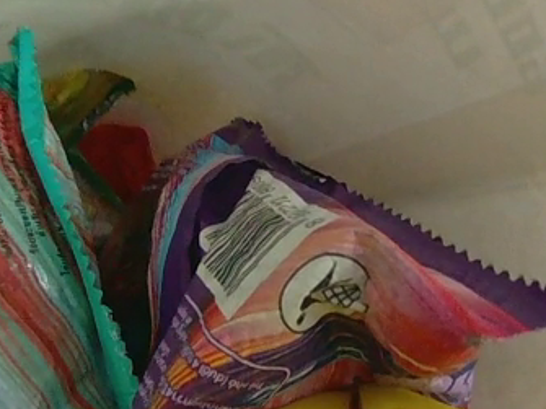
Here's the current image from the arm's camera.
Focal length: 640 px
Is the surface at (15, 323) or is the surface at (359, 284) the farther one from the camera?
My answer is the surface at (15, 323).

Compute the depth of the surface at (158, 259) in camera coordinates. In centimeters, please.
Depth: 10.6 cm.

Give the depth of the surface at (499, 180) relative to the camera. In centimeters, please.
It's 11.7 cm away.

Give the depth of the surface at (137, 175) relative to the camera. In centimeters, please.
Looks like 19.6 cm.

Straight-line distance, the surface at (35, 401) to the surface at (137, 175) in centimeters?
Approximately 10.2 cm.

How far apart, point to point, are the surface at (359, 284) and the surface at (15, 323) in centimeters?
It comes to 6.0 cm.

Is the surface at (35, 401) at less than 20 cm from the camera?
Yes.

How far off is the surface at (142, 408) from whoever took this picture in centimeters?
I'd estimate 8.3 cm.

